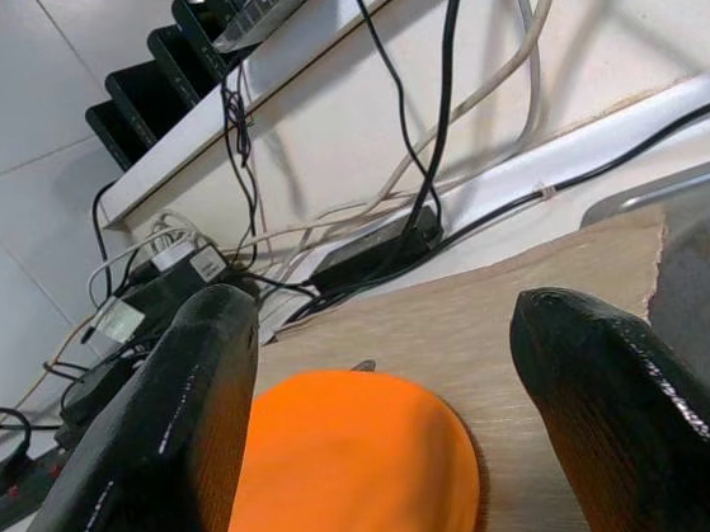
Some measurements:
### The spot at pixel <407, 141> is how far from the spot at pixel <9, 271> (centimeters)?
59.8 cm

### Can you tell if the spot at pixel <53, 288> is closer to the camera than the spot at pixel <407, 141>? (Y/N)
N

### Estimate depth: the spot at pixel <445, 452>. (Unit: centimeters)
21.3 cm

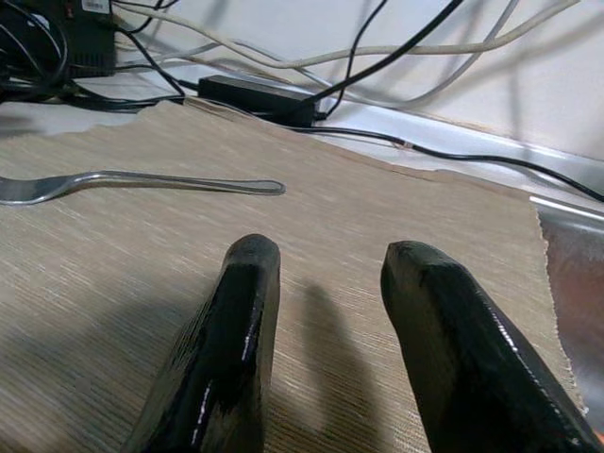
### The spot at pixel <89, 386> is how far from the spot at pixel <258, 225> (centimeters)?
11.6 cm

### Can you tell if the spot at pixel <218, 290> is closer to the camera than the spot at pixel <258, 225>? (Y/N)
Y

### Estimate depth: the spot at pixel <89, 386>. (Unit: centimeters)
10.7 cm

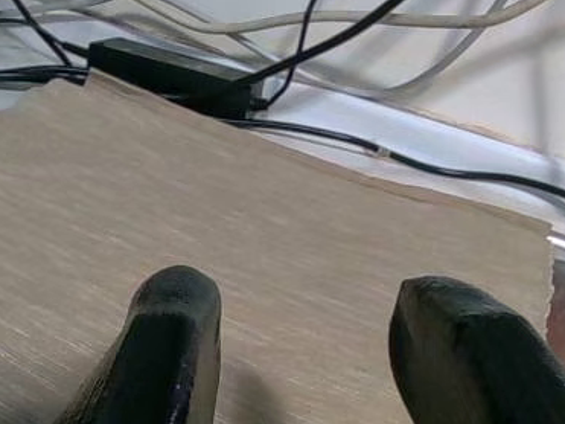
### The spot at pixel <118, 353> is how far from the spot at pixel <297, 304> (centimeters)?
17.4 cm

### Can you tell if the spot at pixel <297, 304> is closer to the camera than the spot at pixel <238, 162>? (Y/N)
Y

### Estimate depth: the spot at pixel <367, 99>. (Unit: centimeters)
50.3 cm

